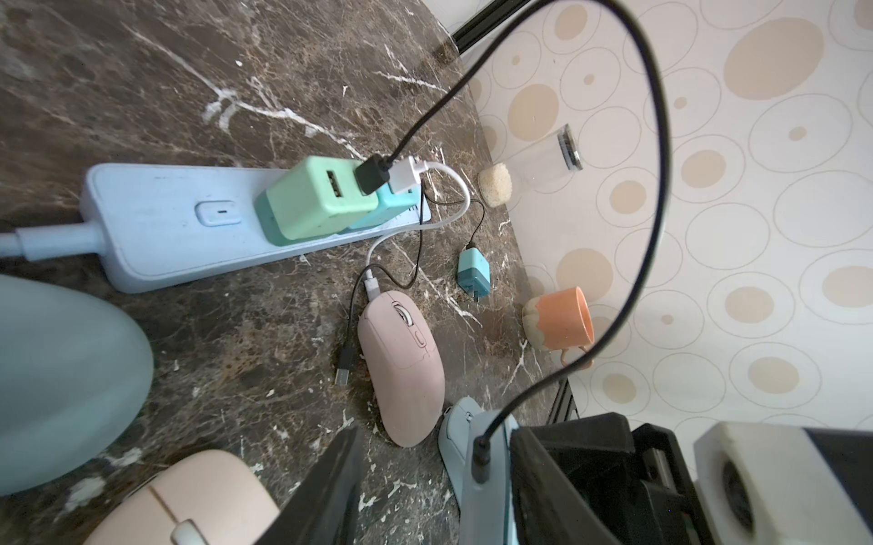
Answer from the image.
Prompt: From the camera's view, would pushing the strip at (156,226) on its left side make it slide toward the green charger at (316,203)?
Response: yes

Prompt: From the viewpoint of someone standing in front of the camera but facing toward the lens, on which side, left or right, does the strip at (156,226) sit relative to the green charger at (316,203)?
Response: right

